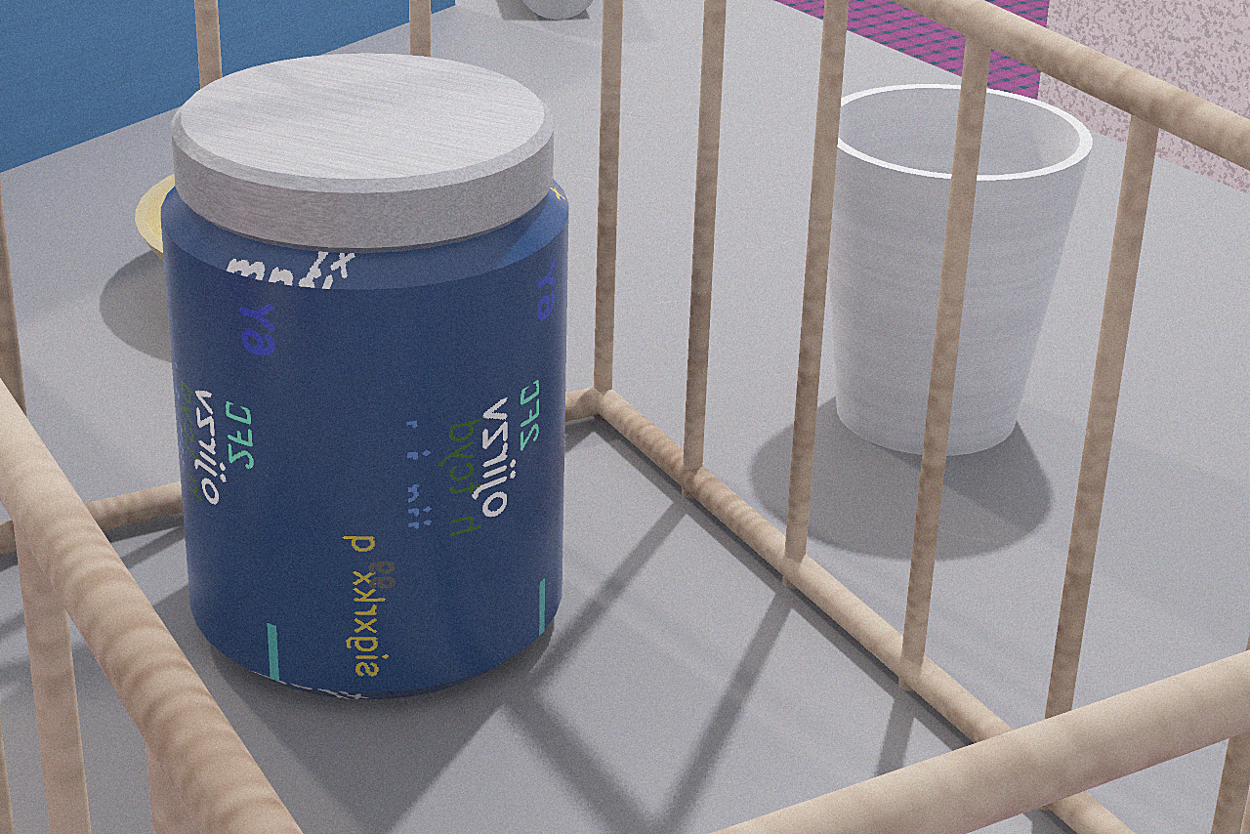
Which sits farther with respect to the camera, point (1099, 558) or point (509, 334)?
point (1099, 558)

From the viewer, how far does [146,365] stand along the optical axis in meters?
0.59

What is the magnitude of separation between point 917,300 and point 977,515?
5.4 centimetres

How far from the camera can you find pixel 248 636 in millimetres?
454

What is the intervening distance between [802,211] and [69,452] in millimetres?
259

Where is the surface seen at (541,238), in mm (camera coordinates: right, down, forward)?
(-16, -35, 430)

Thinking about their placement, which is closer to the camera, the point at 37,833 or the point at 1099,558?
the point at 37,833

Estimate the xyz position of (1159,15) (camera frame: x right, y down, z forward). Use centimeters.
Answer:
(59.0, -44.4, 242.4)

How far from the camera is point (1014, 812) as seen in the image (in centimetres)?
19.8

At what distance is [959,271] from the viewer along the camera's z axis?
0.42 meters

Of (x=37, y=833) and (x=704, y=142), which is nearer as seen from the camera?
(x=37, y=833)

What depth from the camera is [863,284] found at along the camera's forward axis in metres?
0.54

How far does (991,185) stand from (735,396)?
0.338ft

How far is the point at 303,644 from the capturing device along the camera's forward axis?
17.63 inches

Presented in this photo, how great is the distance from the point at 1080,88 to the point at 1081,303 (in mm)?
276

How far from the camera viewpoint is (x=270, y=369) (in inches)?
16.54

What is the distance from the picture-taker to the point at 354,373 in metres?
0.42

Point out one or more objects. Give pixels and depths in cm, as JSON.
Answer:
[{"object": "cup", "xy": [908, 255], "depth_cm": 53.0}]
